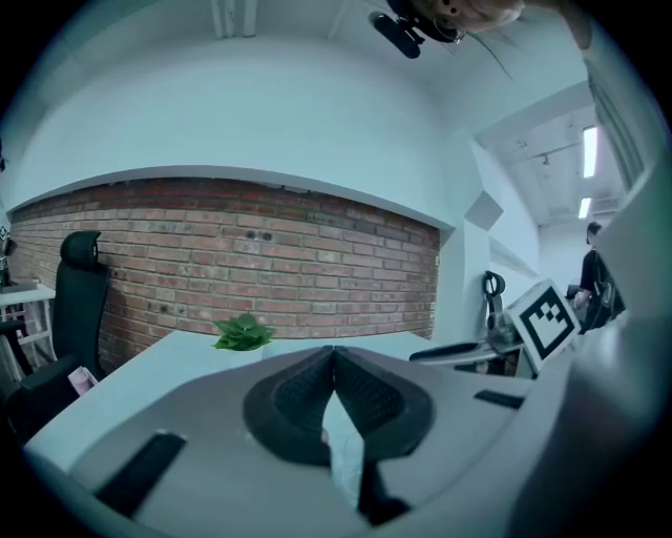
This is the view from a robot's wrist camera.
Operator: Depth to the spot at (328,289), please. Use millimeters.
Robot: 718 mm
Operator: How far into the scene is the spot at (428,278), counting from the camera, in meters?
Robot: 0.936 m
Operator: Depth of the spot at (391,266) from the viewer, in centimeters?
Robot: 83.5 cm
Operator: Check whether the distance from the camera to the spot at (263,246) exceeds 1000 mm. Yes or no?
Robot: no
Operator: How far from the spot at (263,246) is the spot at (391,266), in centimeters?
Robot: 64.5 cm
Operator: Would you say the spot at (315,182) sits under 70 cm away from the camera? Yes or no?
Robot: yes
